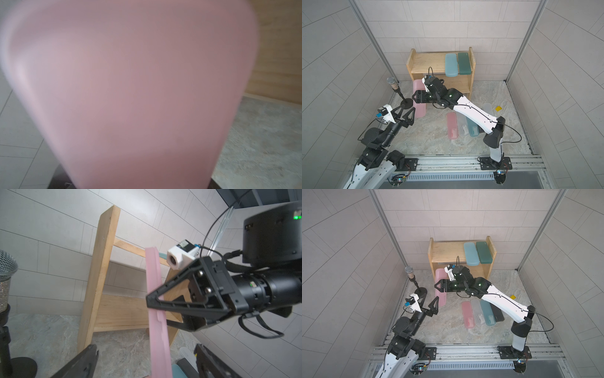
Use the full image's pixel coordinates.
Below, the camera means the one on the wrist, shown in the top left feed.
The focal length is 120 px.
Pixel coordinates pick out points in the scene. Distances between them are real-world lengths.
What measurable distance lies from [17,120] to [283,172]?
29.32 inches

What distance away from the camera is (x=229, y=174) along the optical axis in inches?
13.16

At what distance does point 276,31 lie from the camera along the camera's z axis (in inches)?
7.90

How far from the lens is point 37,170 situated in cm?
45.2

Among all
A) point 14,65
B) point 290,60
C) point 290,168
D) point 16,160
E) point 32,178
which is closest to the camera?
point 14,65

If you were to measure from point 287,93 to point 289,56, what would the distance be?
1.94 inches

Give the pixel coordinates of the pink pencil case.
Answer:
(124, 82)

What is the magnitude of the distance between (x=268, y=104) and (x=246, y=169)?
165 mm

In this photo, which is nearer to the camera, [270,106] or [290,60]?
[290,60]

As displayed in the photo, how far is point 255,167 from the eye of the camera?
0.312 m

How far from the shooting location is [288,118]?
0.315m

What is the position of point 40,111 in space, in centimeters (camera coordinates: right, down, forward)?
(-5.7, 0.8, 6.0)

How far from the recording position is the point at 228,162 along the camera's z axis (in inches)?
13.57

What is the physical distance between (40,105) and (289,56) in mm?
283

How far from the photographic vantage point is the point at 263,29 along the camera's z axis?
0.212m

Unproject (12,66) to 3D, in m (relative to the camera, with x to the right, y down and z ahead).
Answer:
(-0.072, -0.014, 0.061)

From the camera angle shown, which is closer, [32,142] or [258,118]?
[258,118]

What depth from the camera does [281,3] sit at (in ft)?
0.686
